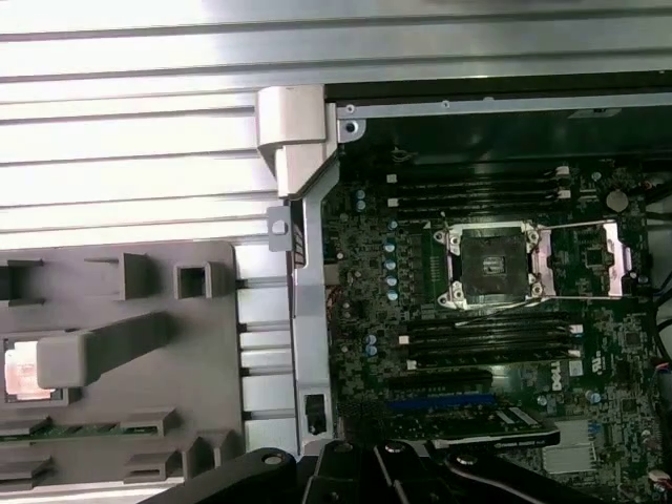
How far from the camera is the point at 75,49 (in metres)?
0.382

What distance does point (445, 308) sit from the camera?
362mm

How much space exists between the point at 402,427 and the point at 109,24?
17.24 inches

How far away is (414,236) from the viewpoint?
1.171 feet

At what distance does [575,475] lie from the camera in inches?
14.24

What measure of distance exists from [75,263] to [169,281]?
8.7cm

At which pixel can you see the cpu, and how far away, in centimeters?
(21, 371), 35.1 centimeters

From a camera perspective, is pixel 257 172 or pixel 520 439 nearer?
pixel 520 439

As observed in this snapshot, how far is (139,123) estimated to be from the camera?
1.252ft

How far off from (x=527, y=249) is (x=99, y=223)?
386 mm

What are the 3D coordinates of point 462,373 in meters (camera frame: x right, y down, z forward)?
(0.112, 0.102, 0.361)

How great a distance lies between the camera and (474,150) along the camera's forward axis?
0.335 meters

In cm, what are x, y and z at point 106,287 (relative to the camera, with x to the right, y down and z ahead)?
(-20.3, 2.8, 37.0)

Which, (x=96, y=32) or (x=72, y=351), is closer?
(x=72, y=351)

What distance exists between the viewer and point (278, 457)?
0.108 meters

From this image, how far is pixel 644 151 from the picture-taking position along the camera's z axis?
1.185ft

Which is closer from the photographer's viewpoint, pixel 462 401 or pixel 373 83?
pixel 373 83

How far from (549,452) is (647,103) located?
284mm
